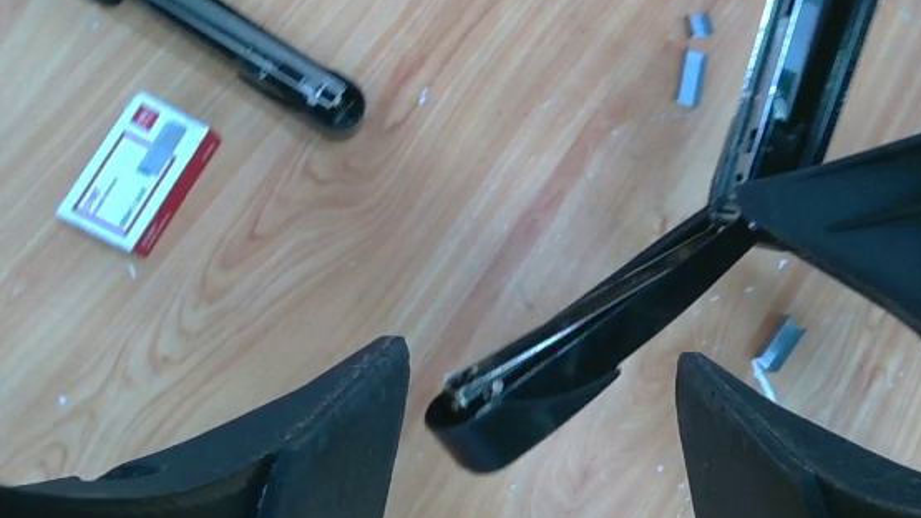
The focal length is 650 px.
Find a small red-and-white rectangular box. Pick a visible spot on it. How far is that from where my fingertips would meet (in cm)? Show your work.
Where the fingertips would meet: at (537, 359), depth ≈ 14.9 cm
Small red-and-white rectangular box: at (138, 180), depth ≈ 29.7 cm
Ahead = object depth - fingertip depth = 29.7 - 14.9 = 14.8 cm
Right of the fingertips ≈ -18.5 cm
Down from the fingertips ≈ -6.4 cm
Distance = √(ahead² + right² + down²) = √(14.8² + (-18.5)² + (-6.4)²) = 24.5 cm
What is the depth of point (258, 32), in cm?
30.6
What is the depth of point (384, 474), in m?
0.132
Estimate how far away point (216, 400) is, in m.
0.302
